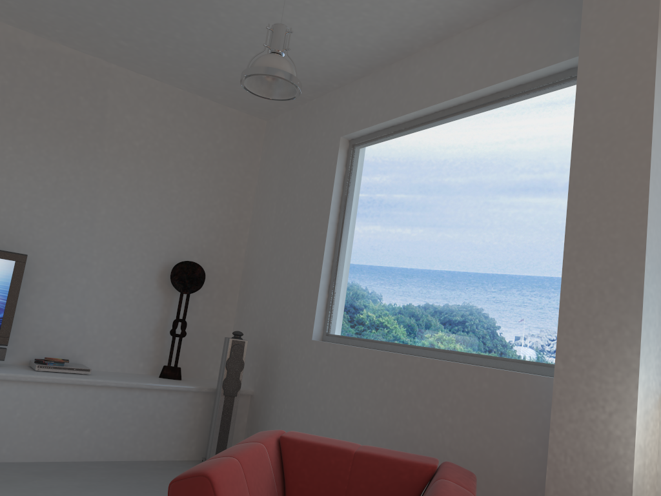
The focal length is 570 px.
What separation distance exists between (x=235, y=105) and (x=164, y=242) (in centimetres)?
164

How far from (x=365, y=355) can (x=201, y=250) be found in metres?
2.41

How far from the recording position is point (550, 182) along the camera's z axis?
3.38 m

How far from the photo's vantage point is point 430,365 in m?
3.68

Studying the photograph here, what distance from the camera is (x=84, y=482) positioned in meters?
4.05

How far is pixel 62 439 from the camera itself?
177 inches

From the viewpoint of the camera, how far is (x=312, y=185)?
532 cm

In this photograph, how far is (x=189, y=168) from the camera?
5.84 metres

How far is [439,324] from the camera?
387 cm

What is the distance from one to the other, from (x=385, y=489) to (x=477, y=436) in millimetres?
891

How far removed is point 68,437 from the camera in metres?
4.52

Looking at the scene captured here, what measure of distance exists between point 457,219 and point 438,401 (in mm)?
1223

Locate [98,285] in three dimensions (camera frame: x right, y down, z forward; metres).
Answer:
(-2.14, 0.34, 5.28)

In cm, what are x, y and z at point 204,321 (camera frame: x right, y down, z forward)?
(-129, 76, 586)

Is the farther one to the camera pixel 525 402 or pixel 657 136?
pixel 525 402

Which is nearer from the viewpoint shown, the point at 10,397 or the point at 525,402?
the point at 525,402

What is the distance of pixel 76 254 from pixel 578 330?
14.0 feet

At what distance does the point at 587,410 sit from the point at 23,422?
156 inches

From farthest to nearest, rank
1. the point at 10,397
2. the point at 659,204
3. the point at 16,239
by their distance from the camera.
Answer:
the point at 16,239, the point at 10,397, the point at 659,204

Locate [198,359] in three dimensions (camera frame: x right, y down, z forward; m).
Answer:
(-1.34, 1.13, 5.80)

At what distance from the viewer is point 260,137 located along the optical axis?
6.33 metres

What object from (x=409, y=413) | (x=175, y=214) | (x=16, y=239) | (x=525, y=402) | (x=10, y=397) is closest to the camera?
(x=525, y=402)

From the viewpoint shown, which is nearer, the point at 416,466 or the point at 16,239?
the point at 416,466
